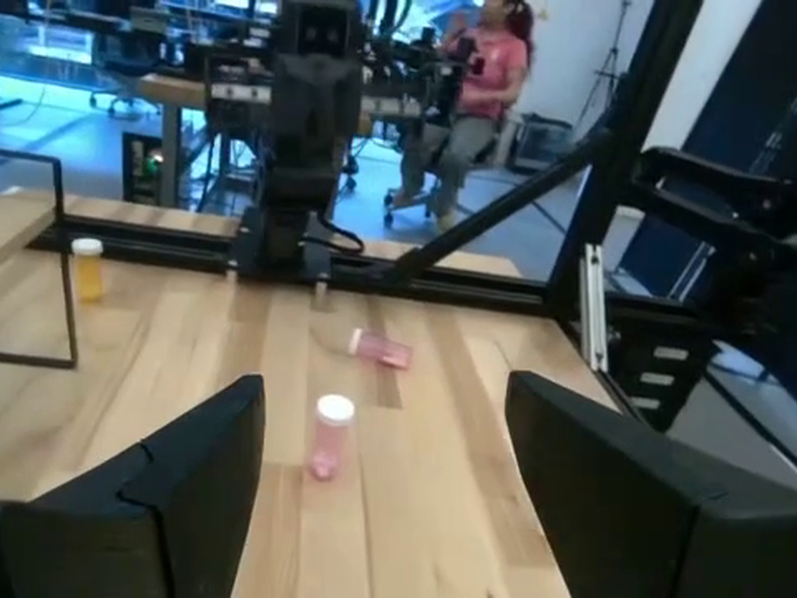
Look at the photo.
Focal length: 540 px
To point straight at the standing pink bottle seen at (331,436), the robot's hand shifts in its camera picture down.
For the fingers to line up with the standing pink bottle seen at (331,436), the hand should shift 0.6 inches to the left.
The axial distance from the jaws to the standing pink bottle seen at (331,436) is 9.1 inches.
